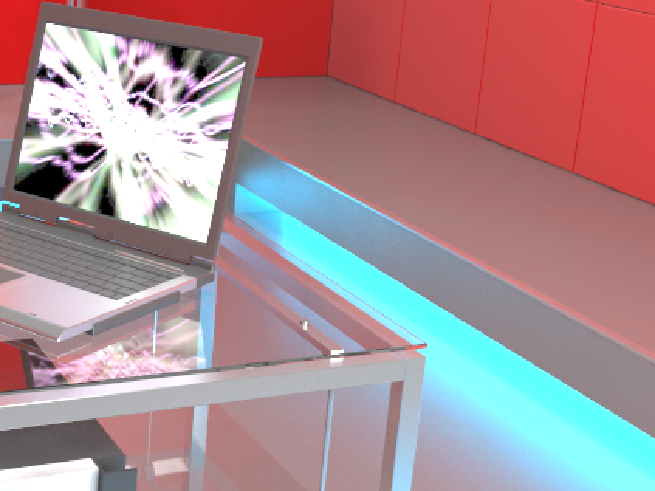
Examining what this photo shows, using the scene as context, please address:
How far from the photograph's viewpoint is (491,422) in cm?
301

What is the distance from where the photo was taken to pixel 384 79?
5.04 metres

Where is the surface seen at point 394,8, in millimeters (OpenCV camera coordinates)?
(233, -844, 4950)

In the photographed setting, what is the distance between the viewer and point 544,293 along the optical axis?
308 centimetres

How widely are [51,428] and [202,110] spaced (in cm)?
41

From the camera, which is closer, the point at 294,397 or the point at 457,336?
the point at 294,397

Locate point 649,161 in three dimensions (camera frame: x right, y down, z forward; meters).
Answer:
(0.87, -0.23, 3.89)

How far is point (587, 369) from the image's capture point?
292cm

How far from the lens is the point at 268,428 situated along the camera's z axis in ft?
9.40

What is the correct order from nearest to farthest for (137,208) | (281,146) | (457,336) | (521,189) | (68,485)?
(68,485) → (137,208) → (457,336) → (521,189) → (281,146)

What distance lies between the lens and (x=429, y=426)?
295 centimetres

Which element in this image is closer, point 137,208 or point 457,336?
point 137,208

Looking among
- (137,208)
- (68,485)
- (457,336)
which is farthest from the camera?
(457,336)

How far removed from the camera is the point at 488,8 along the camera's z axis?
4.47m

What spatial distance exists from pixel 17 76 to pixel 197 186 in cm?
338

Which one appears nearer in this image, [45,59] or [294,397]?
[45,59]

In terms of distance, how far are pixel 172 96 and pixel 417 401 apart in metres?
0.46

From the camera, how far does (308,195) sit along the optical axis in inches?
154

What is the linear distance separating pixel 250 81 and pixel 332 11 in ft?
12.6

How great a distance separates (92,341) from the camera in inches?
55.0

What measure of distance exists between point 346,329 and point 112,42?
0.47 meters

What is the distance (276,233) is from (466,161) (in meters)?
0.61

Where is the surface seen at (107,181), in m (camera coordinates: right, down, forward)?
(-0.27, -0.08, 1.66)
